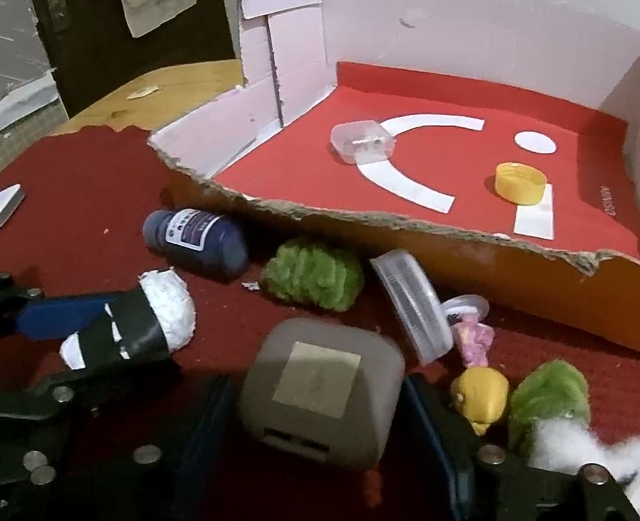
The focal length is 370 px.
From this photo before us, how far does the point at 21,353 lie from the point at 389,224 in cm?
19.7

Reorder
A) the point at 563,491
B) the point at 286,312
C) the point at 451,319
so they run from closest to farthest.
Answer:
the point at 563,491, the point at 451,319, the point at 286,312

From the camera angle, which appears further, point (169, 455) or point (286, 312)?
point (286, 312)

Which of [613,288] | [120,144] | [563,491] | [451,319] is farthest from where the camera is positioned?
[120,144]

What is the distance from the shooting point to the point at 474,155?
0.226 meters

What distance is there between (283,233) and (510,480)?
0.122m

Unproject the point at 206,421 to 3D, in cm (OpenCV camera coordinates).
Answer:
(-2.9, 4.1, 8.6)

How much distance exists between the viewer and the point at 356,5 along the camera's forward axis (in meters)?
0.264

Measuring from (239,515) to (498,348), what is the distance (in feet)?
0.362

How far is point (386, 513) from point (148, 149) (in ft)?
1.043

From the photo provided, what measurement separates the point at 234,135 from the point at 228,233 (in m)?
0.110

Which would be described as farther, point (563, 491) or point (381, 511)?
point (381, 511)

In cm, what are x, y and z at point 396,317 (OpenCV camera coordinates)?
(3.0, 2.2, 14.2)

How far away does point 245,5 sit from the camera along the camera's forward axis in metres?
0.196

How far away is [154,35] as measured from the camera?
3.696 feet

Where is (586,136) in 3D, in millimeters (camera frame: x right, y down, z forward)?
(217, -107, 236)

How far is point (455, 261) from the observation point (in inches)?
4.50

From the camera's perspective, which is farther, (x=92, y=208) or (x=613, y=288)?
(x=92, y=208)

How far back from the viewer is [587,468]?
0.059 metres

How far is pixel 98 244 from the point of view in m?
0.205

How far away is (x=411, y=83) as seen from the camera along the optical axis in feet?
0.947

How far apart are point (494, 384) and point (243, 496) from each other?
8.7 cm

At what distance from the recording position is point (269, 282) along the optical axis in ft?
0.473
